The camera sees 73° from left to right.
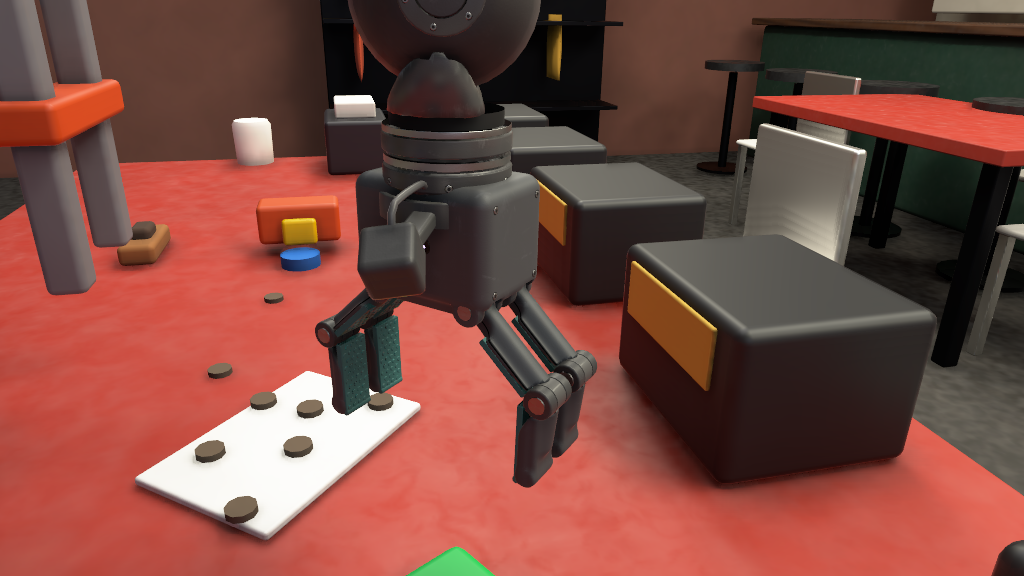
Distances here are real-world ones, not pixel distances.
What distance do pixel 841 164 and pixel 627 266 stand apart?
45.33 inches

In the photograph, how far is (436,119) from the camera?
30.9cm

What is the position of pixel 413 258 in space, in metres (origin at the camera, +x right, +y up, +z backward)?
(-0.039, 0.012, -0.278)

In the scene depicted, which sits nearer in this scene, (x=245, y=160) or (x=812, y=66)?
(x=245, y=160)

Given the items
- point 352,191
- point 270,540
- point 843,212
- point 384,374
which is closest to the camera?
point 384,374

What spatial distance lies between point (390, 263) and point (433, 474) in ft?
1.105

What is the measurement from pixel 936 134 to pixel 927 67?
204.5cm

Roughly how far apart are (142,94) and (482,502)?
4.994 m

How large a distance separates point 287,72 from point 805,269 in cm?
478.7

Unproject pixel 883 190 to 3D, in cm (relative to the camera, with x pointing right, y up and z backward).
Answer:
(181.3, 47.6, -339.4)

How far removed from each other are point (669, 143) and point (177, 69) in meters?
3.684

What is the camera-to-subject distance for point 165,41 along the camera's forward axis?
4.561 meters

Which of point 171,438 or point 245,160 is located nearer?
point 171,438

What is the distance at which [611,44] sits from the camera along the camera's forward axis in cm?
527.6

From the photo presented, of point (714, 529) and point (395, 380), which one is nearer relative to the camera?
point (395, 380)

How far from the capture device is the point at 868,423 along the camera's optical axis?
0.566m

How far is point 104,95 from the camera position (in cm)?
59.6

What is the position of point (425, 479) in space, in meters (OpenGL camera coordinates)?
(-0.070, -0.155, -0.564)

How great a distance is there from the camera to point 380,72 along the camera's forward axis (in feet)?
14.199

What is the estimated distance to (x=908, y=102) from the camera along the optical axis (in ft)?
9.834

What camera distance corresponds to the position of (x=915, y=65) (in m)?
3.941

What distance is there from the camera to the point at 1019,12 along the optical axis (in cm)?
457.8

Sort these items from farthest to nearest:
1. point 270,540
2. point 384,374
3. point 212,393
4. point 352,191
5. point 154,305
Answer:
point 352,191, point 154,305, point 212,393, point 270,540, point 384,374
